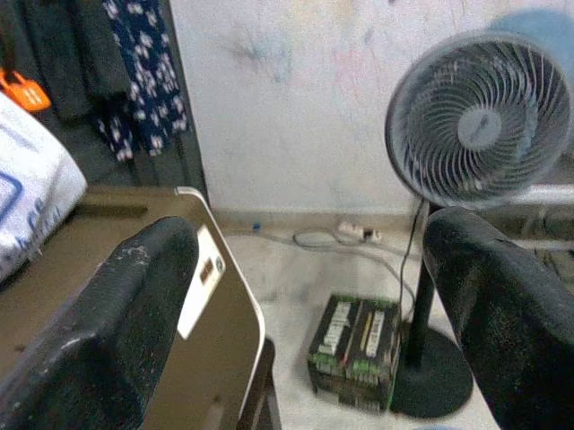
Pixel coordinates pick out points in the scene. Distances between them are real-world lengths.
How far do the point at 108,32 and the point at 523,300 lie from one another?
0.925 metres

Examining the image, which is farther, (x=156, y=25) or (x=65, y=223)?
(x=156, y=25)

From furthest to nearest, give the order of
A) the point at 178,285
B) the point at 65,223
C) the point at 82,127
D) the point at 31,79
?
the point at 82,127
the point at 31,79
the point at 65,223
the point at 178,285

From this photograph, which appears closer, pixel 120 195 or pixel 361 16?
pixel 120 195

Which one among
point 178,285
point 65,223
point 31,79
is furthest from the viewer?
point 31,79

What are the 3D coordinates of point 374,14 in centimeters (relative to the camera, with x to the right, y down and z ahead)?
(27.6, -64.5, 116.2)

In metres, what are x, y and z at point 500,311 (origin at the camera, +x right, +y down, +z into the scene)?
(0.040, 0.018, 0.068)

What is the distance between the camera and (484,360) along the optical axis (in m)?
0.073

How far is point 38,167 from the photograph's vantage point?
305 mm

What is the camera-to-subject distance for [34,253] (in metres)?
0.306

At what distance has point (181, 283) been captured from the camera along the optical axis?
92 millimetres

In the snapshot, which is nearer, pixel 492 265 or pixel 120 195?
pixel 492 265

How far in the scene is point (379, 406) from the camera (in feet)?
2.722

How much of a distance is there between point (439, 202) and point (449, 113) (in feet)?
0.449

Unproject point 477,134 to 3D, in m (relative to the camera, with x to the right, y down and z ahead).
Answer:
(0.281, -0.120, 0.538)

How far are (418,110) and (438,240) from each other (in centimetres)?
50.2

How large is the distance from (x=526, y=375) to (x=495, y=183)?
1.879ft

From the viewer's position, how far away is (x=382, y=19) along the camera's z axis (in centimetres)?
116.6

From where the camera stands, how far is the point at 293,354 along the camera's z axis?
1.003m

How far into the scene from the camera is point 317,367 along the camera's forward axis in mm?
842

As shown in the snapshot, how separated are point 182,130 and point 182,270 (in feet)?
3.681

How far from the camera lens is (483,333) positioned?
2.89 inches

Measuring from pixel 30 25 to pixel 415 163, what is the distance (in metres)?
0.752
